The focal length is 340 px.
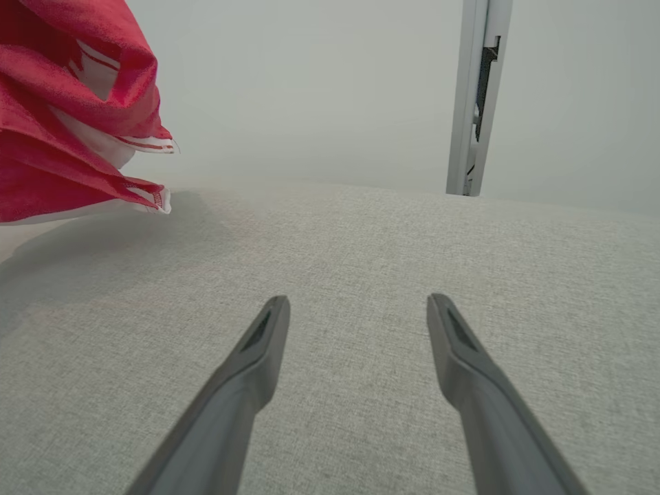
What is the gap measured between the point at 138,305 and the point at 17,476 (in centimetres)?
10.1

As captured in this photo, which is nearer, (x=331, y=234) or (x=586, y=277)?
(x=586, y=277)

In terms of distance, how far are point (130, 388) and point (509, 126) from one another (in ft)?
1.613

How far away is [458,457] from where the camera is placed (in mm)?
135

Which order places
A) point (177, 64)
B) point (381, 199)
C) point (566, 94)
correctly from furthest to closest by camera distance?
1. point (177, 64)
2. point (566, 94)
3. point (381, 199)

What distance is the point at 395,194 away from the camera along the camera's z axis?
324 millimetres

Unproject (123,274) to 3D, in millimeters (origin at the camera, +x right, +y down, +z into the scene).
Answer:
(-151, 20, 254)

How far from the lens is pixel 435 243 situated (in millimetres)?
251

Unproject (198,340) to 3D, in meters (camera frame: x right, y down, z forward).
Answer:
(-0.074, 0.053, 0.196)

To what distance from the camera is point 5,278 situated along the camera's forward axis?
0.270m

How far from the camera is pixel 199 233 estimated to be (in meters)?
0.291

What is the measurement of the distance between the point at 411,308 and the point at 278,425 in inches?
3.80

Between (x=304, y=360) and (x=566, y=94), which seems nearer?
(x=304, y=360)

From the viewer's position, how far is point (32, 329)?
0.218 metres

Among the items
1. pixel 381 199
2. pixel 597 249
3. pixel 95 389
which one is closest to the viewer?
pixel 95 389

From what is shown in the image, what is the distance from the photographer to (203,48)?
55.8 centimetres

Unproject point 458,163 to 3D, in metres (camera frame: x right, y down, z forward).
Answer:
(0.187, -0.123, 0.482)

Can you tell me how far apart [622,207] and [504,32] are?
0.922ft

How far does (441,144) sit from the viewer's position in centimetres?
48.0

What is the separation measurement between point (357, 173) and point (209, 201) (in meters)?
0.283

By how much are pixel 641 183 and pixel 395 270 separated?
414mm

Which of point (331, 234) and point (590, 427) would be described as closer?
point (590, 427)

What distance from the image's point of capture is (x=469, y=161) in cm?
47.6
